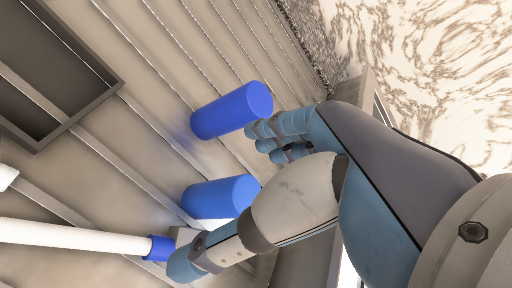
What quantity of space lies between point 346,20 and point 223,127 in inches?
31.03

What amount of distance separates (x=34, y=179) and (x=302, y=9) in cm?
87.3

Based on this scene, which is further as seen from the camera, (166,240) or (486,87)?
(486,87)

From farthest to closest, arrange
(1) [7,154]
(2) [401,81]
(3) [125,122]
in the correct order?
(2) [401,81]
(3) [125,122]
(1) [7,154]

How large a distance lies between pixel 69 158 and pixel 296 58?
0.667 m

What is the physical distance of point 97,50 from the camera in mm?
342

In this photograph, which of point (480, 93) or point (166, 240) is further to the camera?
point (480, 93)

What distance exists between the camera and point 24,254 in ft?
0.813

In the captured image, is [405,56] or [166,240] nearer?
[166,240]

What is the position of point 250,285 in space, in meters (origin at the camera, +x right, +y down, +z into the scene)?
(-0.010, 0.257, 0.450)

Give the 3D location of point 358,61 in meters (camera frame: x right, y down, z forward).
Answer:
(0.418, -0.337, 1.010)

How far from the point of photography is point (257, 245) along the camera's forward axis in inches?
3.56

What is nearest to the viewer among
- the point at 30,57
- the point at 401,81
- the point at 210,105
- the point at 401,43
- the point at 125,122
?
the point at 30,57

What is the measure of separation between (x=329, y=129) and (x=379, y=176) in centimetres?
3.5

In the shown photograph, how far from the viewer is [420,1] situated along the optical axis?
80.6 centimetres

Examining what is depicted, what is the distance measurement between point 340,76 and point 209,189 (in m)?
0.836

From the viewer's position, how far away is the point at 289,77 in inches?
28.47

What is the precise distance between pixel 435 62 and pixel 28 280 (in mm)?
1193

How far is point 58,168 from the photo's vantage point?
28.2cm

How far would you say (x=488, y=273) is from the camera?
3.5 centimetres

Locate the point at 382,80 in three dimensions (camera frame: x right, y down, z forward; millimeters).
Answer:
(526, -264, 1029)

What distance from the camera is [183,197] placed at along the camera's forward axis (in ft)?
1.258

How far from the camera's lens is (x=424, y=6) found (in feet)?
2.661
